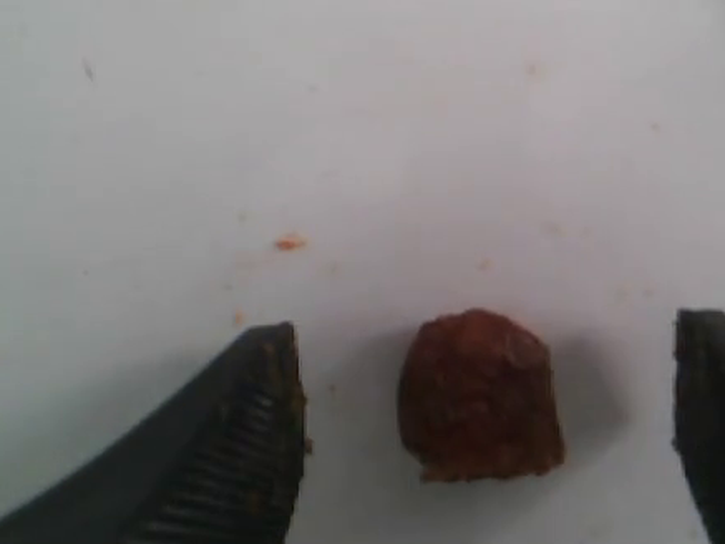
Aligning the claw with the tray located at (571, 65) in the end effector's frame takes 1 centimetre right and 4 centimetres up.
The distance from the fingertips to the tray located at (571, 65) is 5 centimetres.
